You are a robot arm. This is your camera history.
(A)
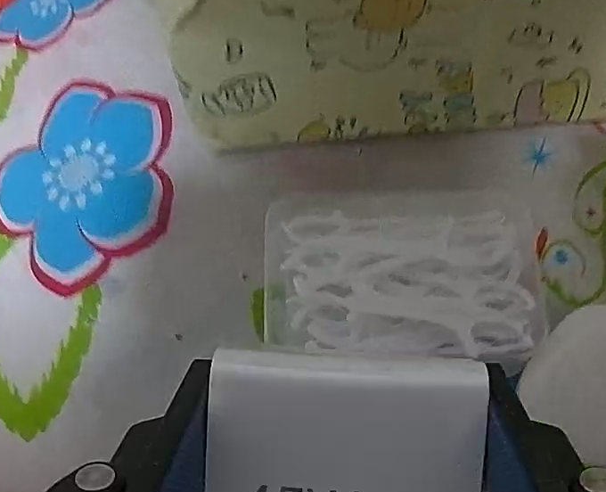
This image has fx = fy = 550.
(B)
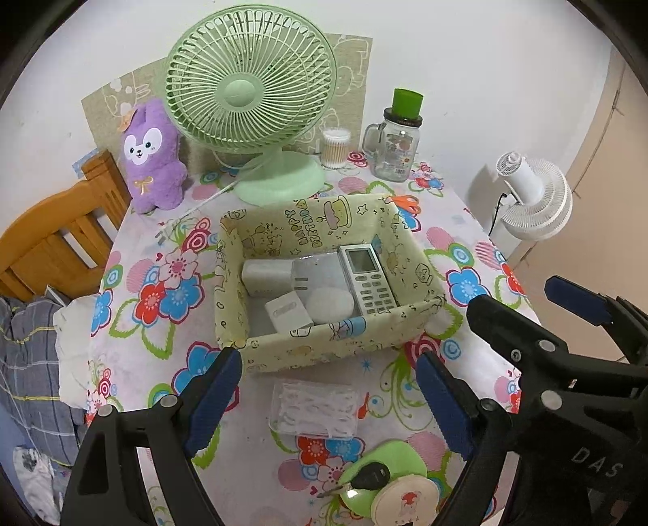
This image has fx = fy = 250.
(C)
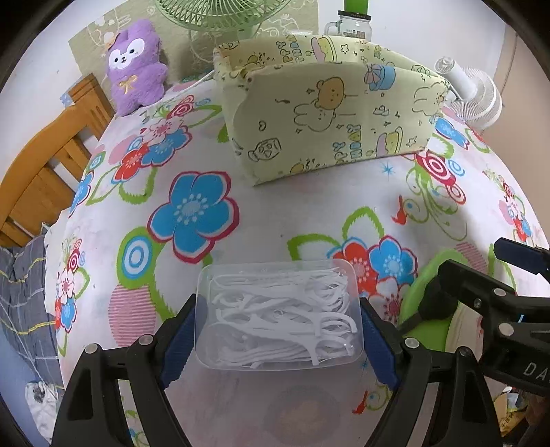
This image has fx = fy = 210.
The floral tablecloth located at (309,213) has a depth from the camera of 16 cm.
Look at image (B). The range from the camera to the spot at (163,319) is 28 cm.
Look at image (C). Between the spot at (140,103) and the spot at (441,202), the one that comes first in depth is the spot at (441,202).
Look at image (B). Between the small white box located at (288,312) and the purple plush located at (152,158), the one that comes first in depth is the small white box.
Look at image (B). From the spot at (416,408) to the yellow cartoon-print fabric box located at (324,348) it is 14 cm.
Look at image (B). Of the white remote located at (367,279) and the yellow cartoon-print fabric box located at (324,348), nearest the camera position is the yellow cartoon-print fabric box.
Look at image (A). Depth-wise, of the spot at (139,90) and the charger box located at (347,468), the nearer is the charger box located at (347,468).
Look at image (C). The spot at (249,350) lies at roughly 10 cm from the camera.
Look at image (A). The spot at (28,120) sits 22 cm from the camera.
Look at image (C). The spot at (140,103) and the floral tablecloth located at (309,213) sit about 43 cm from each other.
